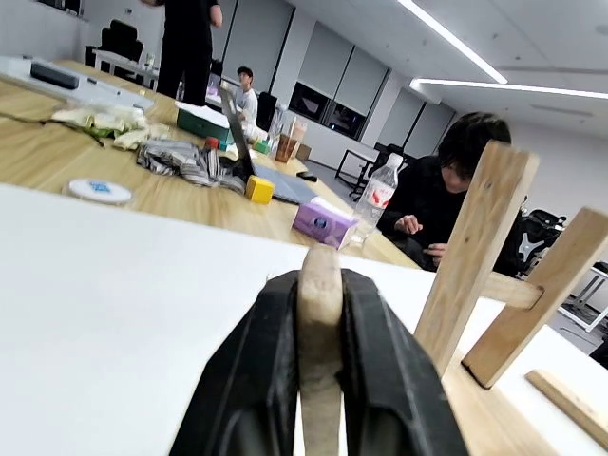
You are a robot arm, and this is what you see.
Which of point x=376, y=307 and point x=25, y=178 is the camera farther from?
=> point x=25, y=178
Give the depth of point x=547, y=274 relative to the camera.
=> 0.298m
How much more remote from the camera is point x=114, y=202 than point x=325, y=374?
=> 0.351m
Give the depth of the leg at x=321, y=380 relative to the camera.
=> 0.077m
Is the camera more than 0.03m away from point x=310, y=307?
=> yes
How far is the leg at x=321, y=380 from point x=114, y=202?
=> 0.470m
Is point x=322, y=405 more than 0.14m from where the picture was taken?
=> no
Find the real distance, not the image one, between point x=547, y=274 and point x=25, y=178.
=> 0.661m
